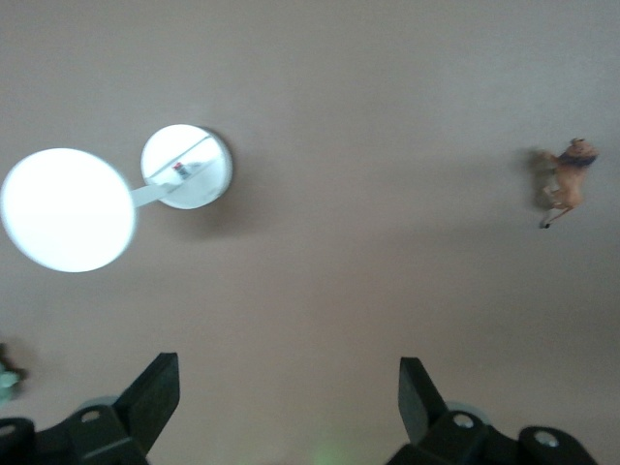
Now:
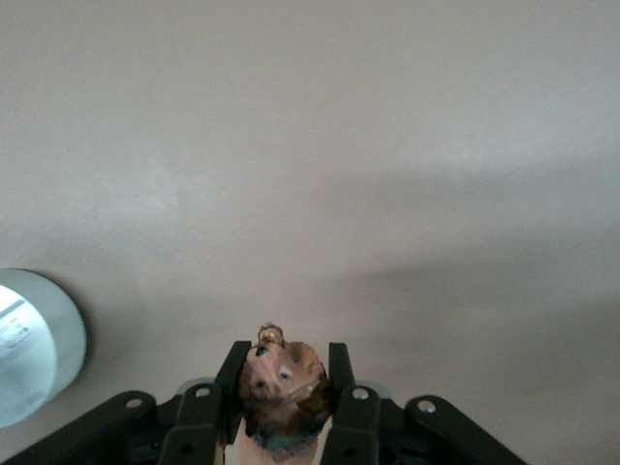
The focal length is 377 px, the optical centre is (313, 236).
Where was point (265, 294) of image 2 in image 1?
[333, 142]
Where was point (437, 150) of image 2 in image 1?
[433, 56]
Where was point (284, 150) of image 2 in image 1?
[345, 57]
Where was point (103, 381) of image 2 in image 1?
[240, 193]
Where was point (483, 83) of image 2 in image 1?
[461, 16]
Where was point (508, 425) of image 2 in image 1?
[469, 223]
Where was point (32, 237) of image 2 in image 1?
[203, 108]
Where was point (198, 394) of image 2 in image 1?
on the gripper
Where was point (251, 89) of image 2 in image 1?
[328, 20]
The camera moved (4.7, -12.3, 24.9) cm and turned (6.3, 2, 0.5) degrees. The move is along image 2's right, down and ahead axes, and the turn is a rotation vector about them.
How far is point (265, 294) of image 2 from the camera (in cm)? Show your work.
Match in image 1: (333, 142)
Lens distortion: small
With the camera's turn undone = (333, 142) rotated by (-6.3, -2, -0.5) degrees = (319, 185)
Parallax in y = 185 - 294 = -109 px
Pixels from centre = 185 - 236 = -51 px
Depth = (focal length · move down - pixels from centre · move ahead) / parallax = (377 · (-12.3) - (-51) · 24.9) / (-109) = (-4637.1 - (-1269.9)) / (-109) = -3367.2 / (-109) = 30.9 cm
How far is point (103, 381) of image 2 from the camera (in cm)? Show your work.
Match in image 1: (240, 193)
Lens distortion: small
With the camera's turn undone = (240, 193) rotated by (-6.3, -2, -0.5) degrees = (227, 235)
Parallax in y = 235 - 381 = -146 px
Pixels from centre = 235 - 236 = -1 px
Depth = (focal length · move down - pixels from centre · move ahead) / parallax = (377 · (-12.3) - (-1) · 24.9) / (-146) = (-4637.1 - (-24.9)) / (-146) = -4612.2 / (-146) = 31.6 cm
